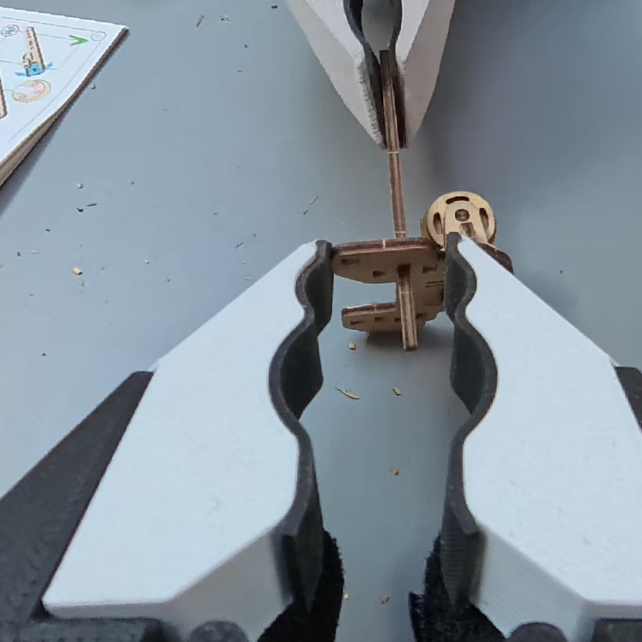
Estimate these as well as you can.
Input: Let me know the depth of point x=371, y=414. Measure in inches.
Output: 7.0 in
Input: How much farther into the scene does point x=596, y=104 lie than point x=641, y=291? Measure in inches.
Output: 1.8 in
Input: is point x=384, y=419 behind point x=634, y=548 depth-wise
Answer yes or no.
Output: yes
